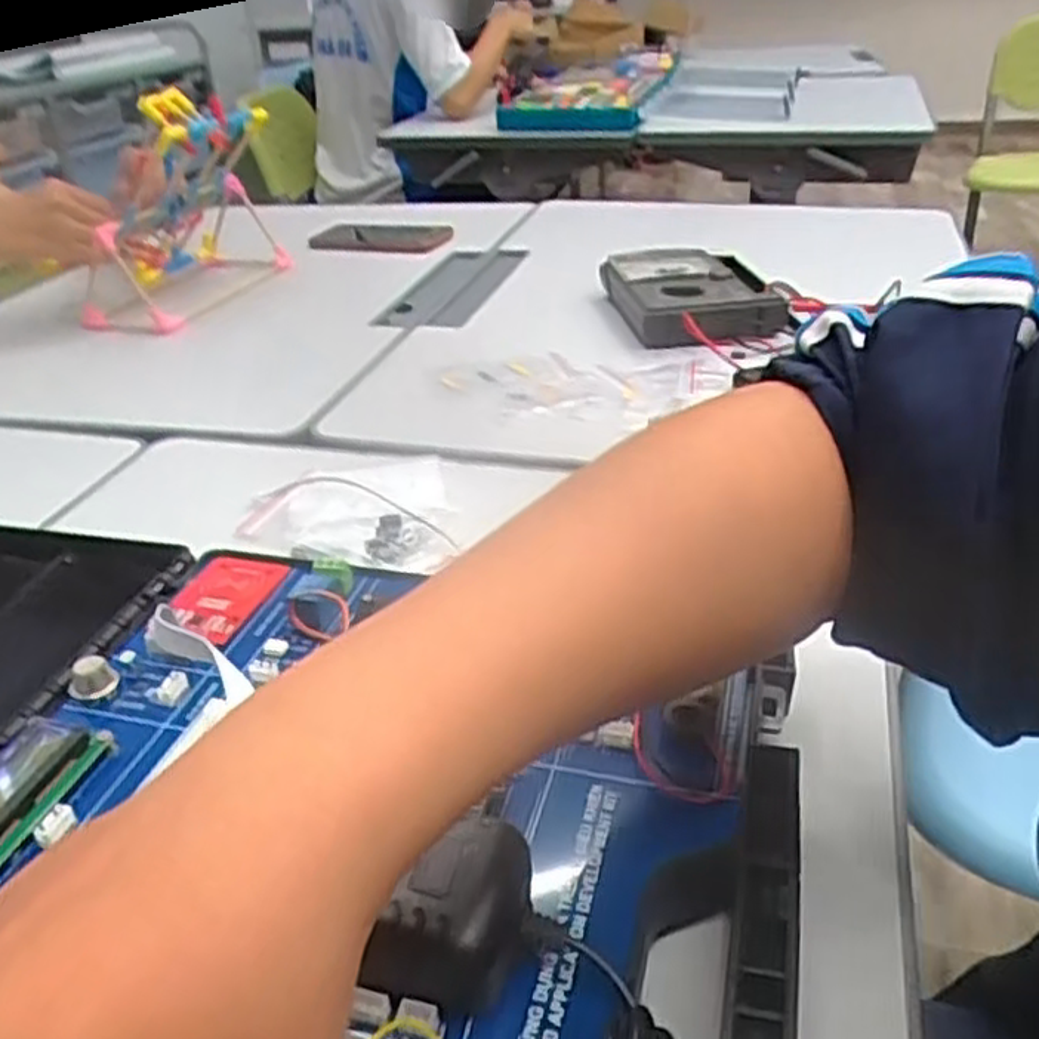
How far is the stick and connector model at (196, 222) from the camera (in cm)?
92.6
